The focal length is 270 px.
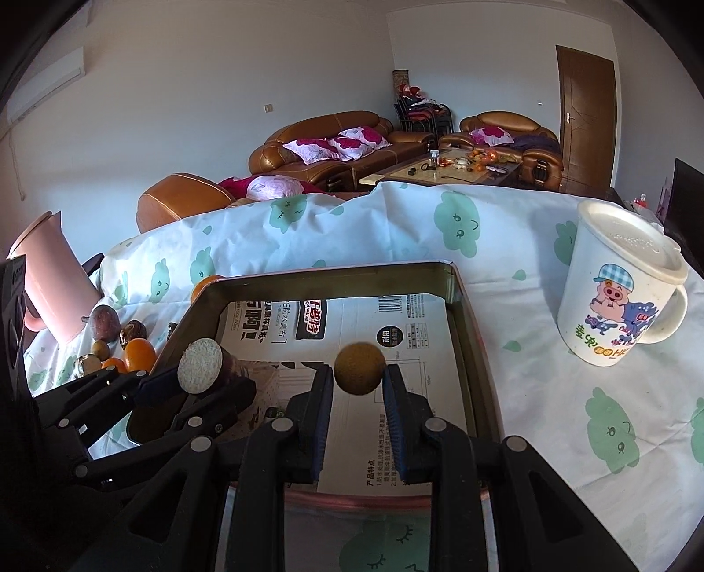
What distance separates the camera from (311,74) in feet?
7.493

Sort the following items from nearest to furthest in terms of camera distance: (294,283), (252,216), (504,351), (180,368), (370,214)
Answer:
(180,368), (504,351), (294,283), (370,214), (252,216)

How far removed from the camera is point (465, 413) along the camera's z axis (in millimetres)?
138

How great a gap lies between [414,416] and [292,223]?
225 millimetres

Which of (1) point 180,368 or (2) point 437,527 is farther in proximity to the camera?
(1) point 180,368

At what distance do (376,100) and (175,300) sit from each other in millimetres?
4138

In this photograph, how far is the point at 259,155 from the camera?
85.33 inches

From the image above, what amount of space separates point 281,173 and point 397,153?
1.240m

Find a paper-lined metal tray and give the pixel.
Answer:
[462,317]

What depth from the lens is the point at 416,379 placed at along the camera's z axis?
16.4 cm

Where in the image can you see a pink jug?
(51,282)

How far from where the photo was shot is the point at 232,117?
6.333ft

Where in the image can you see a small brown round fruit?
(360,368)

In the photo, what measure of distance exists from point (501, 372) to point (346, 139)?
111.03 inches

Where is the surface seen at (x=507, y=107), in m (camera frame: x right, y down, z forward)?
(2.142, -2.758, 2.610)

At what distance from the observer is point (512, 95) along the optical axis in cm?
243.9

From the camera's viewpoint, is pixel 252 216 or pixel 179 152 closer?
pixel 252 216

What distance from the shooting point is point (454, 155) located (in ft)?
5.798

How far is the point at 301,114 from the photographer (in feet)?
8.058

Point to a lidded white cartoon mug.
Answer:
(616, 291)

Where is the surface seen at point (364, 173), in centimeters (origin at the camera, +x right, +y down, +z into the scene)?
(8.6, -113.5, 218.3)
